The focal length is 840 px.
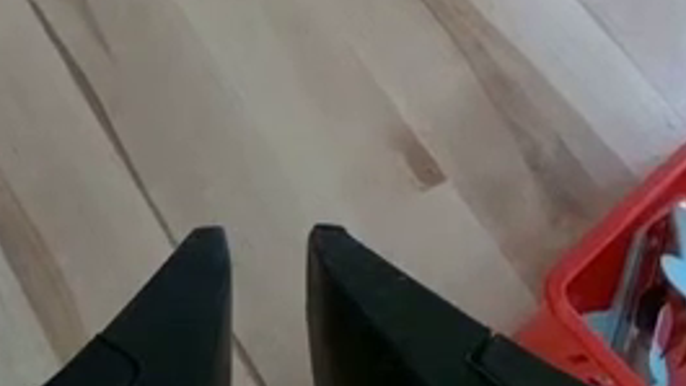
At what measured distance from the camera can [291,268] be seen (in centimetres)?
25.0

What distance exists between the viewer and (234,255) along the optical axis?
247mm

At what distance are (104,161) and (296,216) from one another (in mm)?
60

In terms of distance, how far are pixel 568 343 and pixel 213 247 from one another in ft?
0.45

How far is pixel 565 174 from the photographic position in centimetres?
28.8

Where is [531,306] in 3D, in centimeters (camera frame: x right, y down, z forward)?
(5.5, 3.3, 26.6)

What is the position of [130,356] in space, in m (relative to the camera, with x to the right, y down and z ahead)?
(-0.018, 0.014, 0.071)

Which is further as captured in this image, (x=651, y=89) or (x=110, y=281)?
(x=651, y=89)

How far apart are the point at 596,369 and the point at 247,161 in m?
0.11

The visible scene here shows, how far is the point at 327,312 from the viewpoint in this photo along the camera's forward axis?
98 millimetres

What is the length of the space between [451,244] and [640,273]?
52 millimetres

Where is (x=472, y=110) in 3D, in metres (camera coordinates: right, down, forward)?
(0.041, -0.028, 0.288)

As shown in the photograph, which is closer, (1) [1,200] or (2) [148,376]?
(2) [148,376]

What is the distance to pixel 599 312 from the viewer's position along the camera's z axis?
0.851 feet

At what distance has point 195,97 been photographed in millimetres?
263

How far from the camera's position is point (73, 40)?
25.9 cm

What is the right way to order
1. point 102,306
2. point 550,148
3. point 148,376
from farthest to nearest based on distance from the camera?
point 550,148, point 102,306, point 148,376

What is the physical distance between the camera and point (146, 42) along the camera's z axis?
0.27 m

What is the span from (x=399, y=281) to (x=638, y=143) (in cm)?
22.8

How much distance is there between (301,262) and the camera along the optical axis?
252 mm

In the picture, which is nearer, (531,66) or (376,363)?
(376,363)

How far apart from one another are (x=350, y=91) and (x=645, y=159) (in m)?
0.10

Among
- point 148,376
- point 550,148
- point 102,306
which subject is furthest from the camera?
point 550,148
